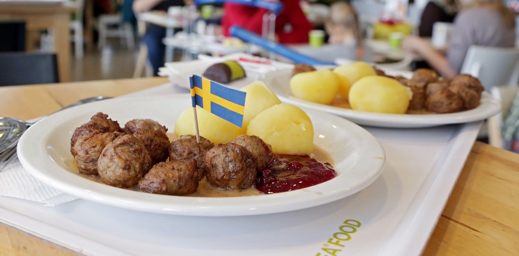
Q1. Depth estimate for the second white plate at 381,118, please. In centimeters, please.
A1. ~68.2 centimeters.

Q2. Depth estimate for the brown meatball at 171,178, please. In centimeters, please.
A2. ~50.1 centimeters.

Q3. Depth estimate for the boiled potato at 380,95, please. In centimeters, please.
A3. ~70.8 centimeters.

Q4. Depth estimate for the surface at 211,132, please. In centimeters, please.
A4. ~58.8 centimeters.

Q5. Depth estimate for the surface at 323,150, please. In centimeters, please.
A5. ~61.5 centimeters.

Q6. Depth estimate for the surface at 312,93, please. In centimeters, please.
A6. ~74.1 centimeters.

